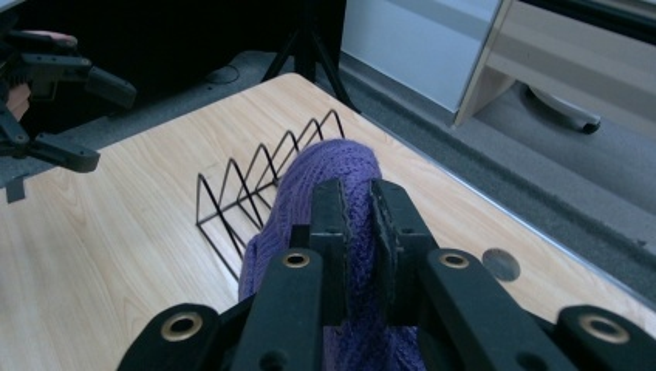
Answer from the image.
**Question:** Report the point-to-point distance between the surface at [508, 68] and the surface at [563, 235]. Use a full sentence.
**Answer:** The 3D distance between the surface at [508, 68] and the surface at [563, 235] comes to 66.1 centimetres.

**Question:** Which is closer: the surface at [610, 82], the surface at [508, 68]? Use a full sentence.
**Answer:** Of the two, the surface at [610, 82] and the surface at [508, 68], the one nearest the camera is the surface at [610, 82].

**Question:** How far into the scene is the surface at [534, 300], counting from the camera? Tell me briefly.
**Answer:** The depth of the surface at [534, 300] is 41.1 centimetres.

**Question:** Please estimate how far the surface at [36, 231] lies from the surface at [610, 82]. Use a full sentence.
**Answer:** The surface at [610, 82] lies at a distance from the surface at [36, 231] of about 152.0 centimetres.

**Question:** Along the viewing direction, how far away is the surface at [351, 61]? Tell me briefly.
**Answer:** The depth of the surface at [351, 61] is 186.2 centimetres.

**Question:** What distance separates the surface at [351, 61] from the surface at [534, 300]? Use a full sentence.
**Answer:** Between the surface at [351, 61] and the surface at [534, 300], the distance is 167.6 centimetres.

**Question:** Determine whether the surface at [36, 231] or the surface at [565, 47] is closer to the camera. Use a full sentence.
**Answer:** Comparing the surface at [36, 231] and the surface at [565, 47], the smaller distance from the camera belongs to the surface at [36, 231].

